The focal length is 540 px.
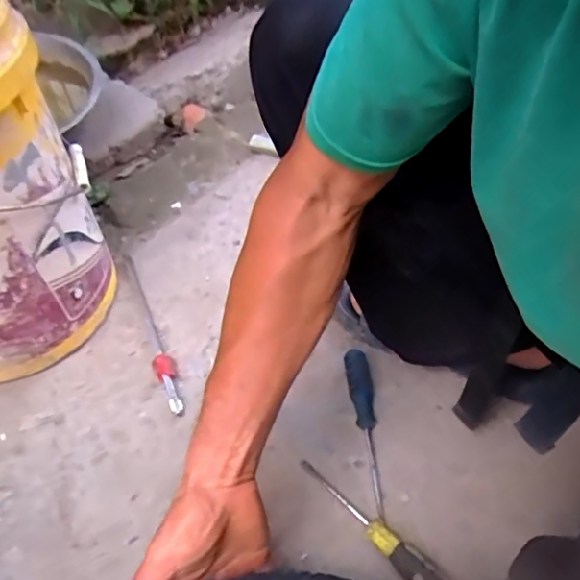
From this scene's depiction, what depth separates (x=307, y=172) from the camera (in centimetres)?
37.7

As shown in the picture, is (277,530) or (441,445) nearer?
(277,530)

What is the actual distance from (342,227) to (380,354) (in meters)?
0.33

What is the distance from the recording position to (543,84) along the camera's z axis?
0.25 metres

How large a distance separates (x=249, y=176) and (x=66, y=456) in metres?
0.48

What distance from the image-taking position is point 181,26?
1.54 m

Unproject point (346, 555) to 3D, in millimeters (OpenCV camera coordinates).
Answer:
(55, 261, 532)

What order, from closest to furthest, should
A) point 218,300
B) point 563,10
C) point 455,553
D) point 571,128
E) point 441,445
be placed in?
point 563,10 → point 571,128 → point 455,553 → point 441,445 → point 218,300

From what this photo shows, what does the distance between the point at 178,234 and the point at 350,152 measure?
0.54 meters

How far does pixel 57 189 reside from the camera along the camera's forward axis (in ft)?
1.92

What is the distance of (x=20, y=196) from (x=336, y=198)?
340 millimetres

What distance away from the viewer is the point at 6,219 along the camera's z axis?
52.9 cm

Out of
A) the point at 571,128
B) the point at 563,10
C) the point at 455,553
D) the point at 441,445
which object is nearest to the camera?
the point at 563,10

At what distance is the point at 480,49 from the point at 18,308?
536mm

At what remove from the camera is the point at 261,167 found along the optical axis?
86.7 cm

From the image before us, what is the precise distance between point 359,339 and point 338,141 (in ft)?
1.26

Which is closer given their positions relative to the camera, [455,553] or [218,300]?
[455,553]

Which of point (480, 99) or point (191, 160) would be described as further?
point (191, 160)

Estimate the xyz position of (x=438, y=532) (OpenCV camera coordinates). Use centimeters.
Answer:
(15.1, 24.7, 55.1)

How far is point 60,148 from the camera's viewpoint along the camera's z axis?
601 millimetres

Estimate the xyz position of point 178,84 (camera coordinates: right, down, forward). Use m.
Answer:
(-0.230, -0.421, 1.111)

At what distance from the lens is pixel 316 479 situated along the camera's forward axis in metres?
0.58

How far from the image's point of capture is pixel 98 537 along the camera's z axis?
0.56m
